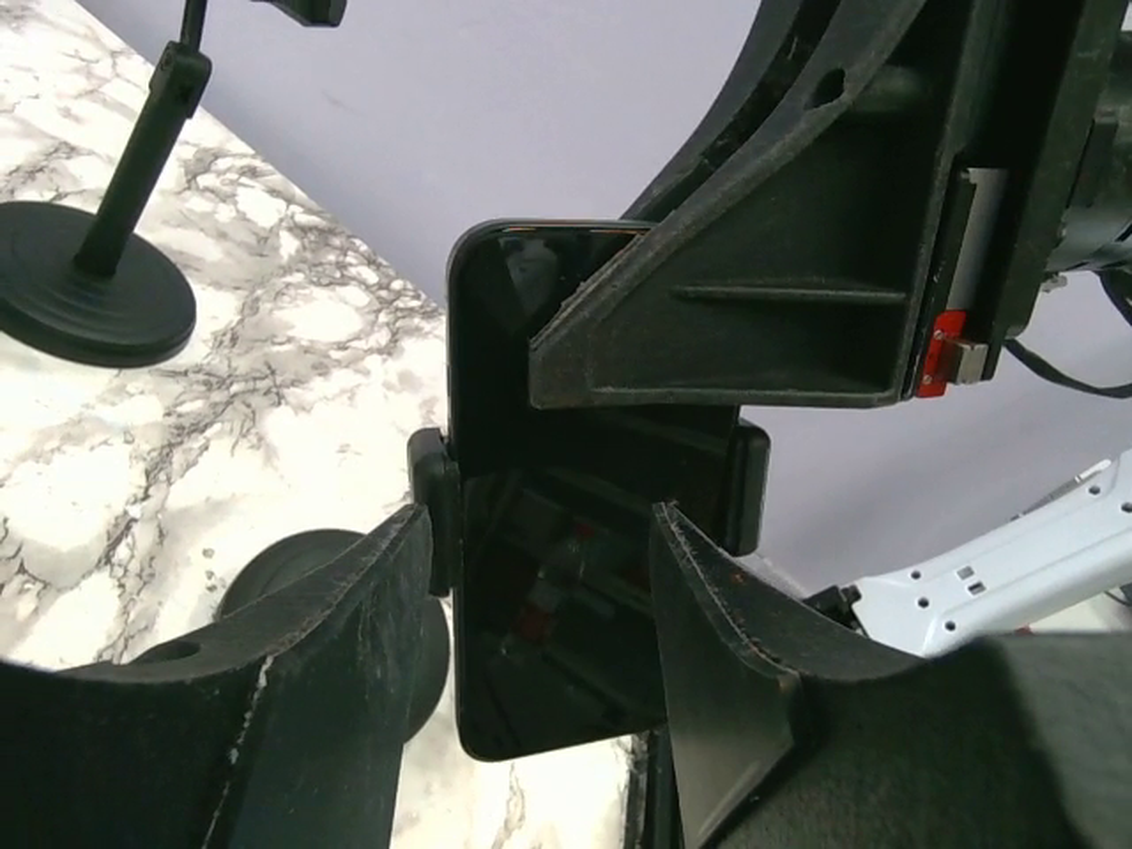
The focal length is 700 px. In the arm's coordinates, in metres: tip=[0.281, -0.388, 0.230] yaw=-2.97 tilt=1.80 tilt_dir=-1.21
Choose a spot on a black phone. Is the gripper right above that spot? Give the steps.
Black phone: at (559, 485)
Spot straight below the gripper: (463, 596)
Error right in the picture ~ 0.005 m
Error up in the picture ~ 0.015 m
Picture right, in the arm's axes = (cos(yaw), sin(yaw)) = (cos(-2.97), sin(-2.97)) = (-0.985, -0.171)
Picture up, in the arm's axes = (-sin(yaw), cos(yaw)) = (0.171, -0.985)
Move = error right * picture right + error up * picture up = 0.005 * (-0.985, -0.171) + 0.015 * (0.171, -0.985) = (-0.002, -0.016) m
Goal = tip + move = (0.281, -0.388) + (-0.002, -0.016) = (0.279, -0.404) m
Distance to move = sqrt((-0.002)**2 + (-0.016)**2) = 0.016 m
Lined up (within 0.02 m)? 0.016 < 0.02, so yes
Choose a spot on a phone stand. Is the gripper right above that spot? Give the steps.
Phone stand: at (92, 296)
Spot straight below the gripper: (463, 596)
Error right in the picture ~ -0.165 m
Error up in the picture ~ 0.226 m
Picture right, in the arm's axes = (cos(yaw), sin(yaw)) = (cos(-2.97), sin(-2.97)) = (-0.985, -0.171)
Picture up, in the arm's axes = (-sin(yaw), cos(yaw)) = (0.171, -0.985)
Move = error right * picture right + error up * picture up = -0.165 * (-0.985, -0.171) + 0.226 * (0.171, -0.985) = (0.201, -0.194) m
Goal = tip + move = (0.281, -0.388) + (0.201, -0.194) = (0.482, -0.582) m
Distance to move = sqrt(0.201**2 + (-0.194)**2) = 0.279 m
Lined up (within 0.02 m)? 0.279 >= 0.02, so no
